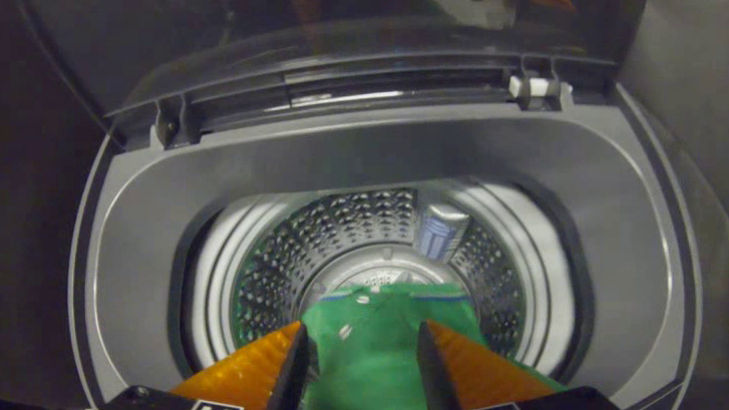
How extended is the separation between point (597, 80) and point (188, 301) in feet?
1.104

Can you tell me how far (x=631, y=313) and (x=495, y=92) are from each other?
16.4cm

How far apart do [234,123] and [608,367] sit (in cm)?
27.4

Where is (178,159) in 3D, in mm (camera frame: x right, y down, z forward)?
(-115, -32, 175)

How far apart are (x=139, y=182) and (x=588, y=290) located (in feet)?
0.981

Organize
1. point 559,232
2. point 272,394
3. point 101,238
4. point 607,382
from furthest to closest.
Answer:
point 559,232, point 101,238, point 607,382, point 272,394

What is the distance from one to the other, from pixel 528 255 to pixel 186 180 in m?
0.236

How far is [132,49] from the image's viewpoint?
0.414 feet

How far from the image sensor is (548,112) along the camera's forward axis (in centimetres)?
15.0

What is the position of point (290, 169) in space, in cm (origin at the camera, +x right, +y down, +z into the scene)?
(-4.5, -2.4, 19.3)

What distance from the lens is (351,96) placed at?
169 mm

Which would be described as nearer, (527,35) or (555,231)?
(527,35)

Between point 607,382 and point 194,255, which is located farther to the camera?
point 194,255

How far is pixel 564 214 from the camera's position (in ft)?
0.612

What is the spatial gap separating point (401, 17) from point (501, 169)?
12.2 centimetres

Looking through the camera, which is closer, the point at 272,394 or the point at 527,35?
the point at 272,394

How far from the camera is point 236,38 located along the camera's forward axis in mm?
136

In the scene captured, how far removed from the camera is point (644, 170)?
12.5 centimetres

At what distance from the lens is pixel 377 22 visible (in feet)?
0.440

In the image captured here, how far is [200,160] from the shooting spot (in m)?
0.178

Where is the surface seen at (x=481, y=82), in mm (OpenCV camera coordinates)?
(66, -79, 161)

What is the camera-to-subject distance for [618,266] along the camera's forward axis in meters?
0.140

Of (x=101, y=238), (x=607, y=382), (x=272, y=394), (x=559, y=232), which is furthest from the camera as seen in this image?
(x=559, y=232)
